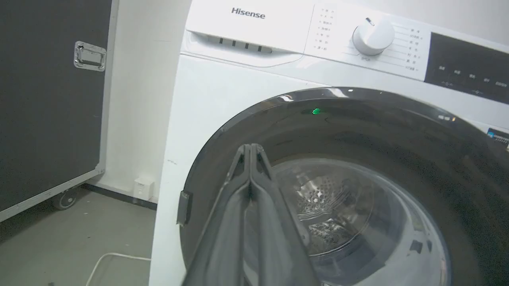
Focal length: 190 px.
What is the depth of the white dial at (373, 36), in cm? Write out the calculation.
Real size ~ 5.2 cm
Edges: (362, 24), (385, 49)
Size in pixels = sqrt((385 - 362)**2 + (49 - 24)**2) = 34 px
Depth = focal length * real size / size in pixels = 190 * 5.2 / 34 = 29.1 cm
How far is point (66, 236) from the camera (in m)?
0.757
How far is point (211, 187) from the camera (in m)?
0.336
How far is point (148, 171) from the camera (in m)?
1.014
